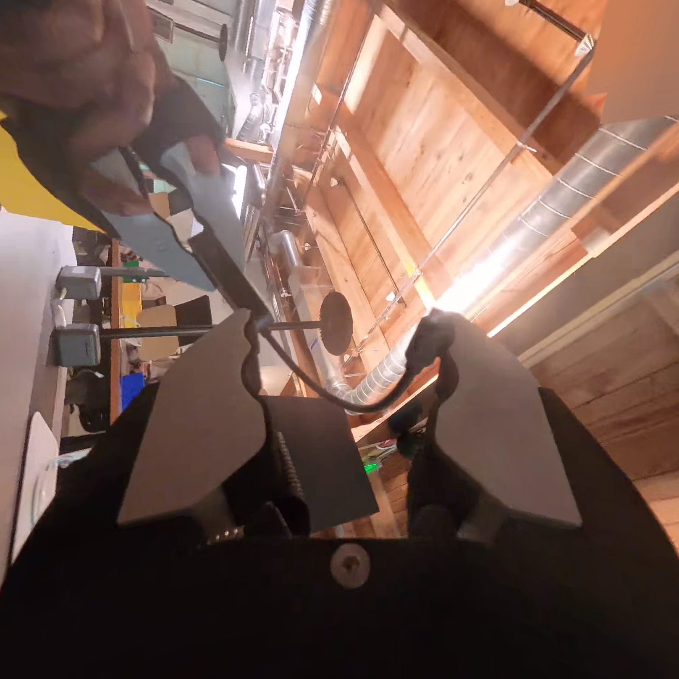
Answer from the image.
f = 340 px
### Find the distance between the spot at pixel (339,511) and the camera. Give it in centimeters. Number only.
70.2

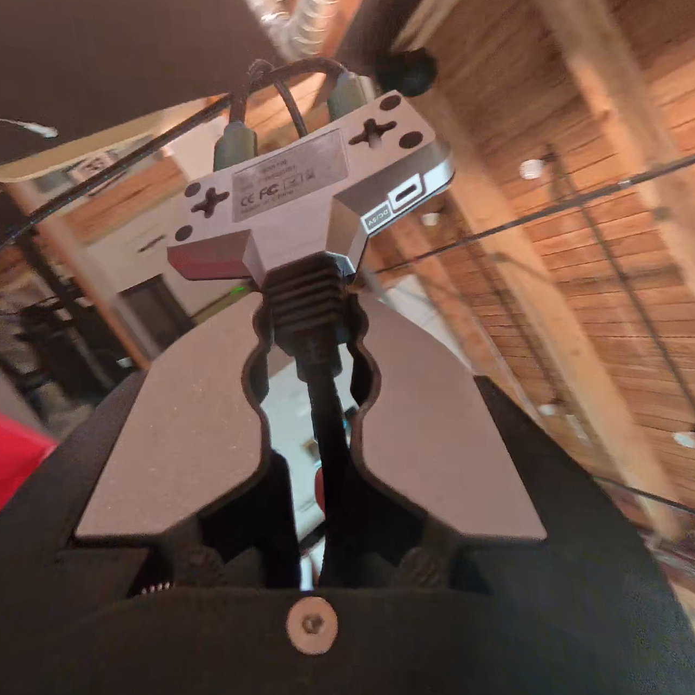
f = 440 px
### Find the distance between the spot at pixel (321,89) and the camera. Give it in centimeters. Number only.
275.0

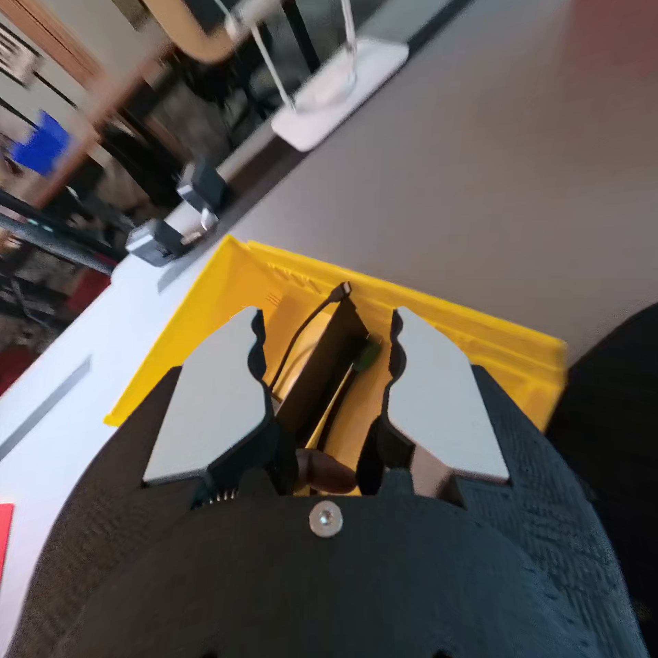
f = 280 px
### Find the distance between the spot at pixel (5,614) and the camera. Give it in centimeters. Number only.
37.9

